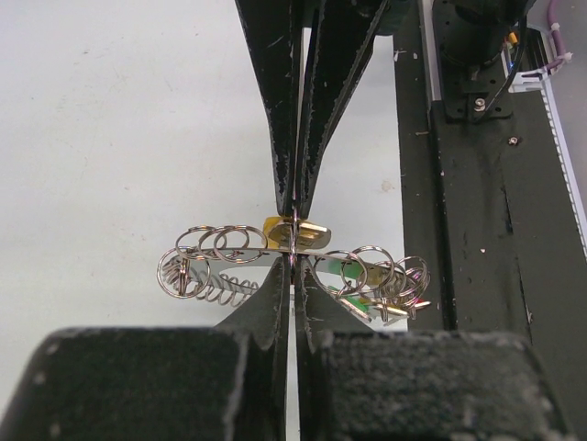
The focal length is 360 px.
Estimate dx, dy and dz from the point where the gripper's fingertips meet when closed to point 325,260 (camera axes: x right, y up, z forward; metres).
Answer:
(0.014, 0.002, 0.003)

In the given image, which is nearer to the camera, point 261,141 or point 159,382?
point 159,382

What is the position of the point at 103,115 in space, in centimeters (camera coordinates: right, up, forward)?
(-26.8, 14.9, 49.2)

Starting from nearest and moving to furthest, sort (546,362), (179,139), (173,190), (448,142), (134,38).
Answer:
(546,362) < (448,142) < (173,190) < (179,139) < (134,38)

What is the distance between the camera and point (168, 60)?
0.52 m

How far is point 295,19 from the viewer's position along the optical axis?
0.332 ft

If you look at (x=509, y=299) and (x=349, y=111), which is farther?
(x=349, y=111)

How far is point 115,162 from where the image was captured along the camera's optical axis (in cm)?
45.6

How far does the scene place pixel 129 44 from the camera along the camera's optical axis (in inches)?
21.37

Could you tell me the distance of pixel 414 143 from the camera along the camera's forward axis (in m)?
0.41

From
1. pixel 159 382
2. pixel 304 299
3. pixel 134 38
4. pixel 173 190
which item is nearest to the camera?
pixel 159 382

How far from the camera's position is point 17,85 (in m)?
0.54

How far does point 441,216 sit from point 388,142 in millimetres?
105

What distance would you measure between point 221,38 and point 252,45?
478mm

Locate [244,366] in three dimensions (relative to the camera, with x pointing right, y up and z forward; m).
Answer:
(-0.005, -0.015, 0.037)

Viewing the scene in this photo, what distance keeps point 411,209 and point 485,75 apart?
0.615 feet

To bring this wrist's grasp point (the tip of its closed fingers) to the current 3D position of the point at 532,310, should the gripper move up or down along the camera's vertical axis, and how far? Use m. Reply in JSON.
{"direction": "down", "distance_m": 0.060}

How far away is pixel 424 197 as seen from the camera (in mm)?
383

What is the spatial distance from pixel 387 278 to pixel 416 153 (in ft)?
0.93

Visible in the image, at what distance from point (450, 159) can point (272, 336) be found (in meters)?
0.37

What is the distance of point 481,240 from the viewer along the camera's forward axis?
348mm

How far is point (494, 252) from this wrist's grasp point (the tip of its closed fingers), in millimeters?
272

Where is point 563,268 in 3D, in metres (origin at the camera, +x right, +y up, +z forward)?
(0.246, -0.042, 0.327)

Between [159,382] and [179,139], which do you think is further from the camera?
[179,139]

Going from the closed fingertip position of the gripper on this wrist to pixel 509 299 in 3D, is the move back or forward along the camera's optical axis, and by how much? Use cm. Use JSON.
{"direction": "forward", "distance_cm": 17.4}

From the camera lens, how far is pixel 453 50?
0.42 m

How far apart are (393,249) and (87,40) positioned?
56.8cm
